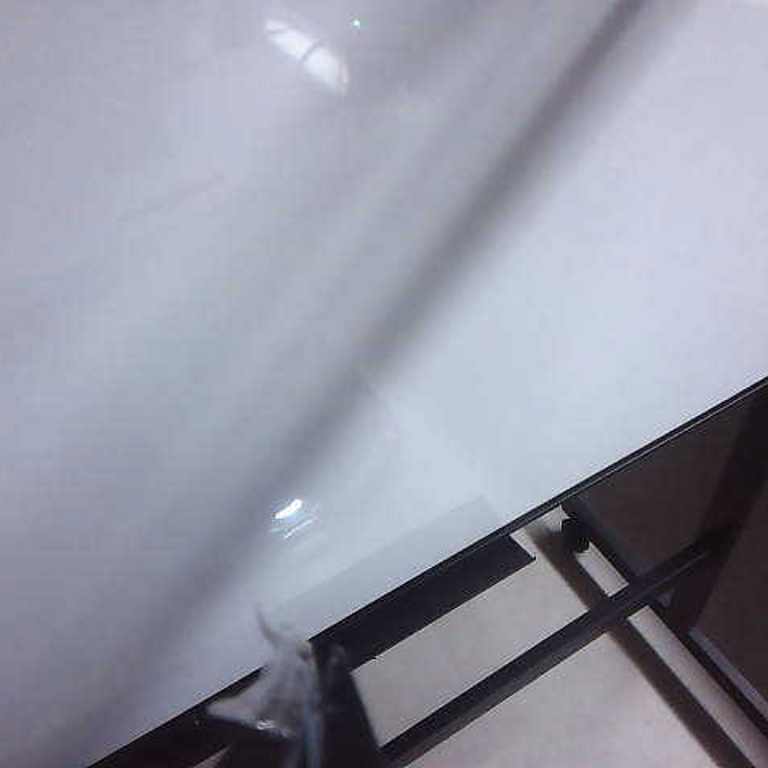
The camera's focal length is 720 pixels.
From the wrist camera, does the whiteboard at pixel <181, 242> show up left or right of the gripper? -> left
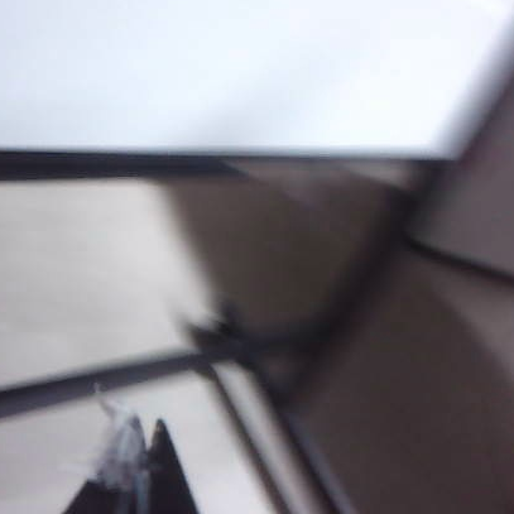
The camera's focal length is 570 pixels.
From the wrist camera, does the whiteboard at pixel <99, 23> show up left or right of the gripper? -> left
